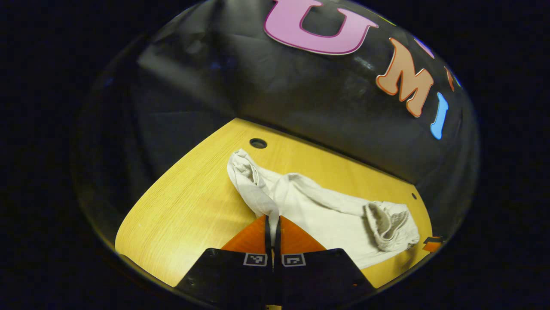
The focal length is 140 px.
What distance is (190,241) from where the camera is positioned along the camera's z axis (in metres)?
0.133

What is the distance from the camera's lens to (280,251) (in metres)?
0.076

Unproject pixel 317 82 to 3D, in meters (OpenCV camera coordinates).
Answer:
(0.118, -0.244, 0.321)

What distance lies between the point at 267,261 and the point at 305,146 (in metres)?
0.439

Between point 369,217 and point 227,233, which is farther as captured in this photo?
point 369,217

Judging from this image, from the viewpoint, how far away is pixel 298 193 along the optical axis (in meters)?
0.255

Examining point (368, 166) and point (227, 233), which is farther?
point (368, 166)

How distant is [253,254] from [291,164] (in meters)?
0.304

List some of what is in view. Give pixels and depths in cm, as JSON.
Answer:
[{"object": "worktop", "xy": [189, 215], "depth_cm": 16.9}]

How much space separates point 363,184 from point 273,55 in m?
0.515

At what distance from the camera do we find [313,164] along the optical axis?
0.393 meters

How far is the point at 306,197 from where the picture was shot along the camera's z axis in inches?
10.04

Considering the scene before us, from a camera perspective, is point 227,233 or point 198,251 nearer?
point 198,251

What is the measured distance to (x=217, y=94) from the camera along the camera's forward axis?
0.377m

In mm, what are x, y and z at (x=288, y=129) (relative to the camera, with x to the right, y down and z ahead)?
(47, -113, 470)

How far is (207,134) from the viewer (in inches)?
19.31

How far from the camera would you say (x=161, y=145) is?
47.4 centimetres

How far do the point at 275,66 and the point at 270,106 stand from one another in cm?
15.0
